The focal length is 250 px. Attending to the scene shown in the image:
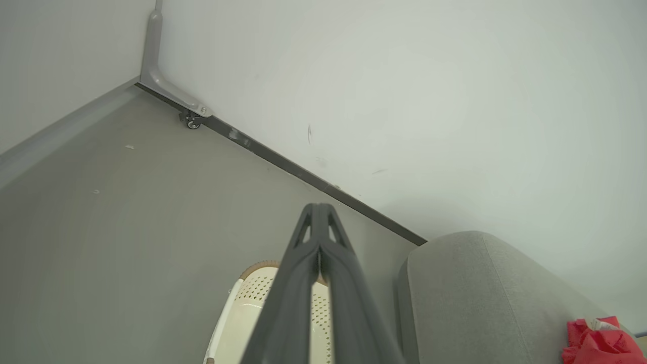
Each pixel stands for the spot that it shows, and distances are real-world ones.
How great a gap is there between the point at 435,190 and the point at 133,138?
964mm

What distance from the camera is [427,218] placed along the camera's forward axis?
3.209ft

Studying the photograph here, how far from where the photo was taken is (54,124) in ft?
1.588

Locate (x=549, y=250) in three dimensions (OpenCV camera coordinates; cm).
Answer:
(94.0, 23.7, 97.2)

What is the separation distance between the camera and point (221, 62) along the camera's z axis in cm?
70.1

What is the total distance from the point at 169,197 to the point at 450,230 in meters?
1.004

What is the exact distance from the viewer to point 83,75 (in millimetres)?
498

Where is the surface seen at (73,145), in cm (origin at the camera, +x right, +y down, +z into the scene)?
(-59.0, -11.4, 55.1)

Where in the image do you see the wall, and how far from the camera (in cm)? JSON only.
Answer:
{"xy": [404, 101], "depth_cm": 70.2}

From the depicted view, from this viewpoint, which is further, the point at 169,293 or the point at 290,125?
the point at 290,125

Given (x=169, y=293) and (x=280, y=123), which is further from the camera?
(x=280, y=123)

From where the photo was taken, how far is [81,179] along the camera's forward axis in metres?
0.520

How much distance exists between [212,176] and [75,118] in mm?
339

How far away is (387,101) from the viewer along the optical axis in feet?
2.328

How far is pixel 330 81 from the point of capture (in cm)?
69.8

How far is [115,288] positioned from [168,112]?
552 mm

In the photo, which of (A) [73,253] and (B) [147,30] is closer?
(A) [73,253]

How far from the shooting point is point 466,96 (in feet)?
2.180
